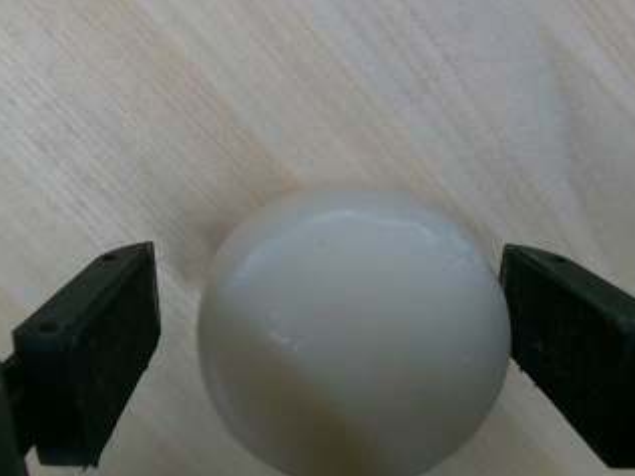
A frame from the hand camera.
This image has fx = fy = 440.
real distance the surface at 61,161 to the surface at 348,223 (cm): 8.5
the surface at 479,350 / the surface at 262,155 distance (cm): 7.0
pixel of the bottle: Not in the image.
smooth white ball (x, y): 354,330
